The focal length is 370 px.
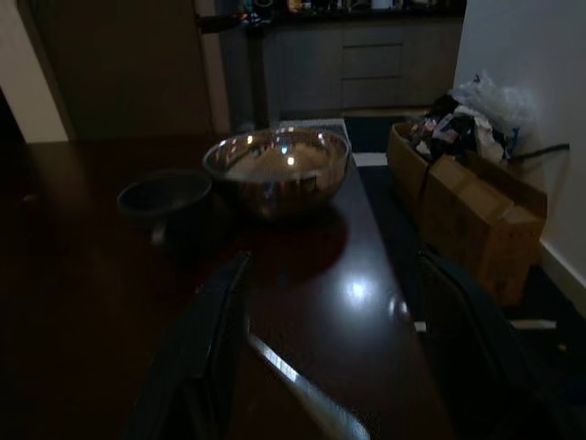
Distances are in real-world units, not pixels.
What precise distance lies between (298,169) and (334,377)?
0.28 meters

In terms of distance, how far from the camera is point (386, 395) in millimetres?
226

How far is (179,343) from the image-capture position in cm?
7.2

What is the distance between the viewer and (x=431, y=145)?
4.524ft

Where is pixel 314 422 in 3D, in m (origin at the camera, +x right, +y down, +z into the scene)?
(0.013, 0.120, 0.214)

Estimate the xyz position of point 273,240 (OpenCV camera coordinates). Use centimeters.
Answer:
(-2.0, 2.5, 37.6)

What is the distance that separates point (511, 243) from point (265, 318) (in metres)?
0.97

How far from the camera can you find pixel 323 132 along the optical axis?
0.47 meters

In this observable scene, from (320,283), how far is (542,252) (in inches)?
49.69

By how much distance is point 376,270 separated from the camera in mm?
332

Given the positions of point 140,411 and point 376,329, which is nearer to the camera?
point 140,411

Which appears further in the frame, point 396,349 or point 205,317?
point 396,349

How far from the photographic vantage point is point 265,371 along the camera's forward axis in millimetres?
246

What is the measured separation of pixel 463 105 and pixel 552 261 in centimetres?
61.1

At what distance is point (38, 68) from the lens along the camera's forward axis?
0.98 metres

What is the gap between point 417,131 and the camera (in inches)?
59.19

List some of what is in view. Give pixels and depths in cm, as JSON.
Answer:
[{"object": "spoon", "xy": [301, 390], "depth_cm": 23.2}, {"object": "bowl", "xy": [276, 165], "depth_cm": 46.8}]

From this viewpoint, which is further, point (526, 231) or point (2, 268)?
point (526, 231)
